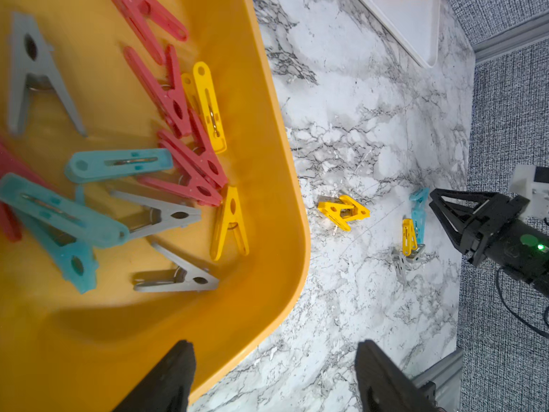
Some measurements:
1. yellow-orange storage box visible? Reply YES or NO.
YES
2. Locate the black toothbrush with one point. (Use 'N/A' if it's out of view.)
N/A
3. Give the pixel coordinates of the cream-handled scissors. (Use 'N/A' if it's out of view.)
N/A
